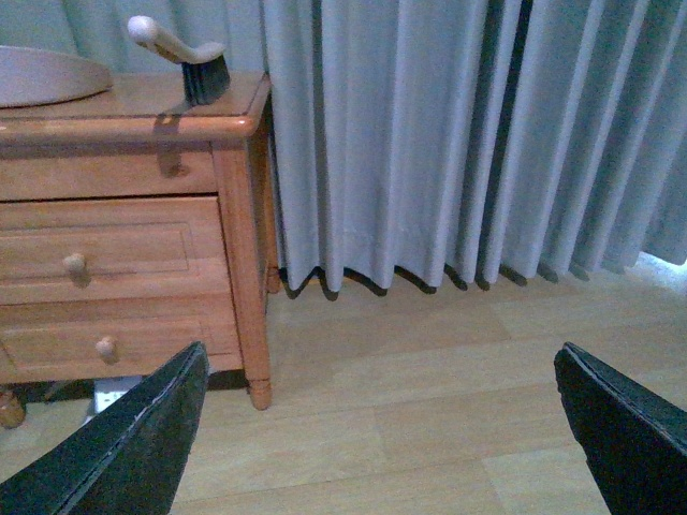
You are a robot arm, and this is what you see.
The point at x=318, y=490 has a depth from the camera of 0.64 metres.
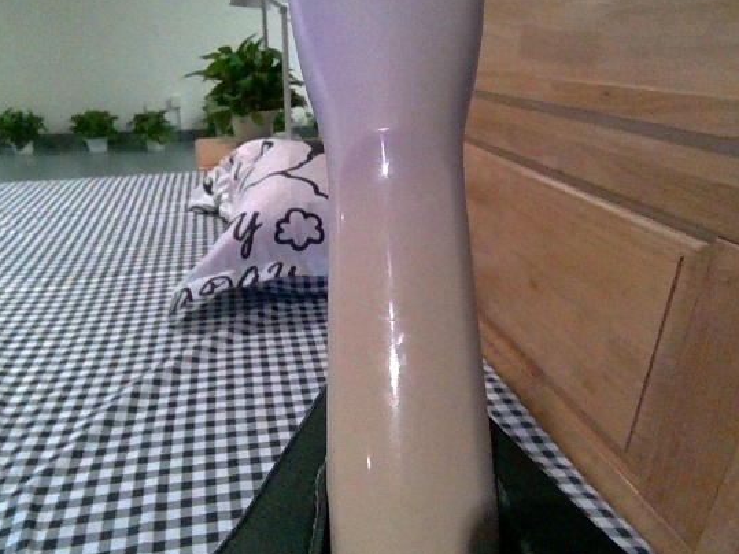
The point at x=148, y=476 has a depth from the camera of 0.50 metres.
